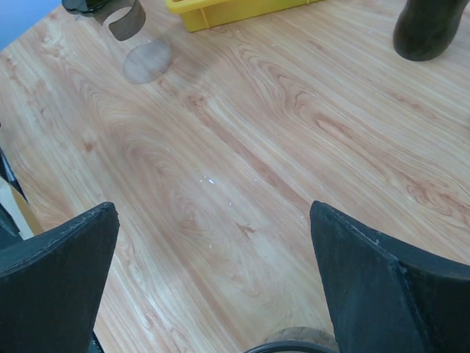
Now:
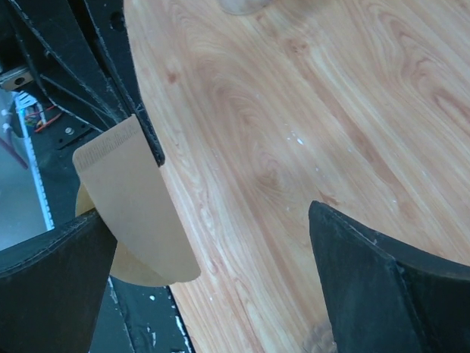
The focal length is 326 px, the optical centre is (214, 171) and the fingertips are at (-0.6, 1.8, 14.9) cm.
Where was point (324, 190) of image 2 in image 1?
[240, 220]
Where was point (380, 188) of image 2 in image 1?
[288, 208]
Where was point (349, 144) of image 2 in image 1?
[254, 175]
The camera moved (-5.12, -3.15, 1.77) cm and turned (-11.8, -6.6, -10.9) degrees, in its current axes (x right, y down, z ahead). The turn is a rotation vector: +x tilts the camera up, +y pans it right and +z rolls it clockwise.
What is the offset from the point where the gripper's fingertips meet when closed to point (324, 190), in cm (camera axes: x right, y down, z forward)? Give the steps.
Same point in image 1: (240, 220)
Lens distortion: small
With the camera's turn undone = (240, 220) rotated by (11.8, 6.6, 10.9) degrees = (274, 161)
Parallax in x = 274 - 324 = -50 px
Pixels from centre = 274 - 214 = 60 px
Depth = (focal length · move right - pixels from centre · move ahead) / parallax = (326 · (-5.12) - 60 · 1.77) / (-50) = (-1669.12 - 106.2) / (-50) = -1775.32 / (-50) = 35.5 cm
Right of the camera = (x - centre x) · depth / focal length = (324 - 214) · 35.5 / 326 = 12.0 cm
Down from the camera = (y - centre y) · depth / focal length = (190 - 171) · 35.5 / 326 = 2.1 cm
Offset = (right, down, depth) - fingertips = (12.0, 2.1, 35.5) - (-0.6, 1.8, 14.9) = (12.6, 0.3, 20.6) cm
Is that point where the fingertips would close? no
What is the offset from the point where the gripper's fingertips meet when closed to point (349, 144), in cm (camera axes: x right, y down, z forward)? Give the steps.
Same point in image 1: (254, 175)
Lens distortion: small
With the camera's turn undone = (254, 175) rotated by (11.8, 6.6, 10.9) degrees = (299, 118)
Parallax in x = 299 - 349 = -50 px
Pixels from centre = 299 - 214 = 85 px
Depth = (focal length · move right - pixels from centre · move ahead) / parallax = (326 · (-5.12) - 85 · 1.77) / (-50) = (-1669.12 - 150.45) / (-50) = -1819.57 / (-50) = 36.4 cm
Right of the camera ≈ 15.2 cm
Down from the camera ≈ -3.1 cm
Offset = (right, down, depth) - fingertips = (15.2, -3.1, 36.4) - (-0.6, 1.8, 14.9) = (15.8, -4.9, 21.5) cm
Is that point where the fingertips would close? no
